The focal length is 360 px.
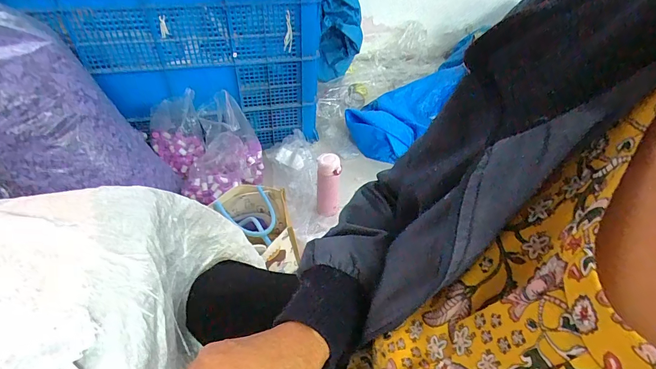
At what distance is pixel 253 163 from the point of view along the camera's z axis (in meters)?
1.132

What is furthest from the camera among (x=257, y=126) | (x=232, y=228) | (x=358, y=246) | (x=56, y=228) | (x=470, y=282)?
(x=257, y=126)

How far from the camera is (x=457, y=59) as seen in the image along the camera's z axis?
4.929 ft

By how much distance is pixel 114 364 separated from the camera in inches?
12.41

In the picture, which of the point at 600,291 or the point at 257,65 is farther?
the point at 257,65

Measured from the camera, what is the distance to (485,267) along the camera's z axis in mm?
196

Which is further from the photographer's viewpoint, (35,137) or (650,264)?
(35,137)

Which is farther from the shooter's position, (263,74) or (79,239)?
(263,74)

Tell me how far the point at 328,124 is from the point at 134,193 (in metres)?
0.995

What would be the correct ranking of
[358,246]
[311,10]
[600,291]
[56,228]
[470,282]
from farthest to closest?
[311,10], [56,228], [358,246], [470,282], [600,291]

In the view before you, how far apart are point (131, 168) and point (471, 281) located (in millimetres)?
908

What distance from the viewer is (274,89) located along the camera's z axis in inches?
45.11

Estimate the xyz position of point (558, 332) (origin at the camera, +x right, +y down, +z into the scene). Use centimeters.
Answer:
(9.5, 6.1, 14.7)

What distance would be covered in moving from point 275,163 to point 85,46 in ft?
1.904

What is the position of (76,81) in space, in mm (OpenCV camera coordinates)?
(-565, -232, 802)

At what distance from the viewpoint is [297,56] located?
1096mm

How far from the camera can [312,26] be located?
1.076m

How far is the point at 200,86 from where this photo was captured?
104.8 cm

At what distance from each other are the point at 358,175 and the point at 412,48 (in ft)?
2.857

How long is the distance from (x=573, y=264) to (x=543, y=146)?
52 mm

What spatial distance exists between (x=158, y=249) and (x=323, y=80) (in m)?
1.220

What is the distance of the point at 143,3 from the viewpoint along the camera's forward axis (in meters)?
0.817

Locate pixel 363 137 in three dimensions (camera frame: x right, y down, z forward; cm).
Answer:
(12.5, -16.4, 125.2)
